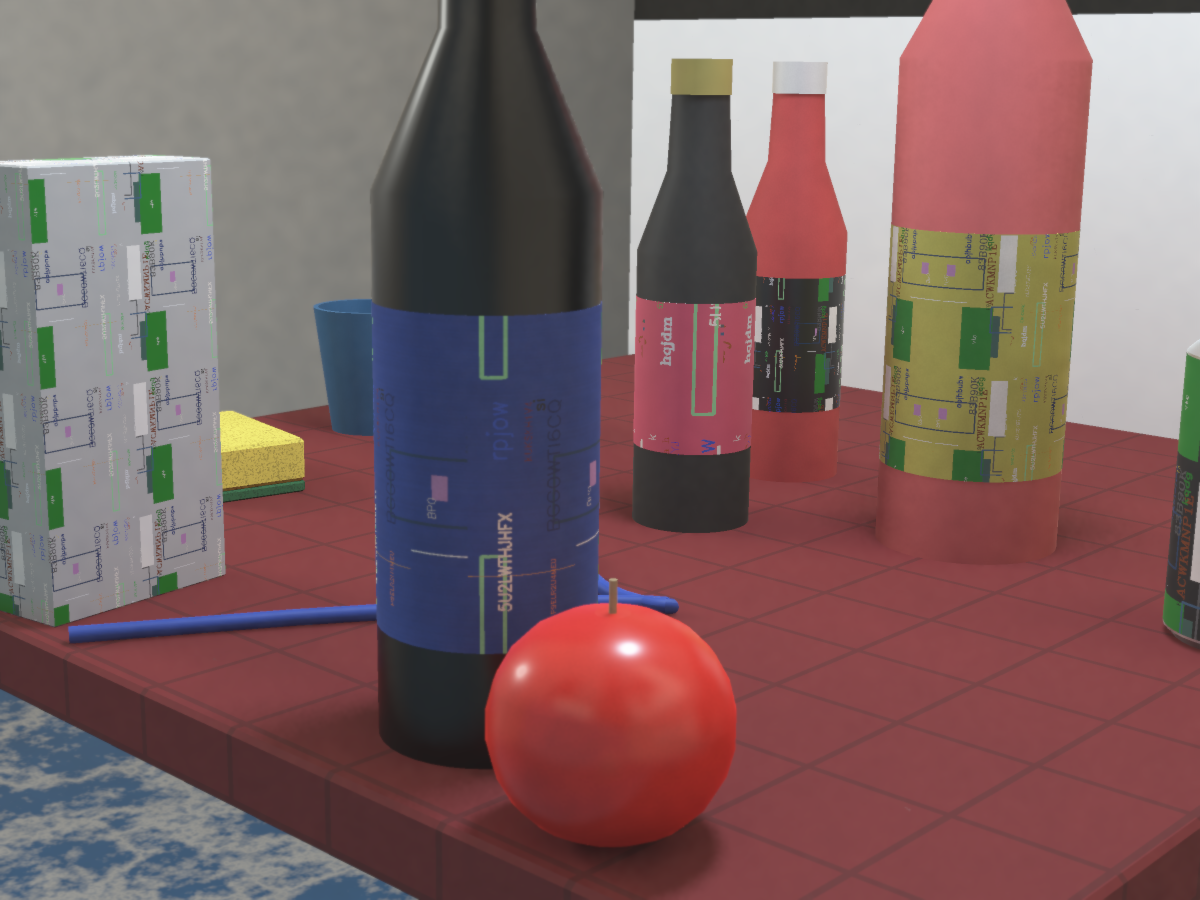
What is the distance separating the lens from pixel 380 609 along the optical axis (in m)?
0.567

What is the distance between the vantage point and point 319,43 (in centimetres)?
389.9

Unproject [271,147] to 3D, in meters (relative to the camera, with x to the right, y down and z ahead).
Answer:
(-0.748, -0.689, 3.845)

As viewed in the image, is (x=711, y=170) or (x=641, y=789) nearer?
(x=641, y=789)

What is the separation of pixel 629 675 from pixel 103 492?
12.37 inches

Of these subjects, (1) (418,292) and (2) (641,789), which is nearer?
(2) (641,789)

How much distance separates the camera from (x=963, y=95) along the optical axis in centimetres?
75.4

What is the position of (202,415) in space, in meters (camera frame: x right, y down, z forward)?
(-0.174, -0.015, 0.737)

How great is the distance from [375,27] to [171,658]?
3.548m

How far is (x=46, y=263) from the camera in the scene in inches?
25.99

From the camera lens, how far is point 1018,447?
2.575 ft

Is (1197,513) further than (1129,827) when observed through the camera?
Yes

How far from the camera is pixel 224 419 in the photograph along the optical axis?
955mm

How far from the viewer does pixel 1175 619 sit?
68.7 centimetres

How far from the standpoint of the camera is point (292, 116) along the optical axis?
3.875 meters

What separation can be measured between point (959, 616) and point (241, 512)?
0.372 metres

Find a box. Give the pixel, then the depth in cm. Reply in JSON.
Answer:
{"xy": [107, 384], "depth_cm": 69.3}

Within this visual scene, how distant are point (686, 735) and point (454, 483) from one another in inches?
4.58
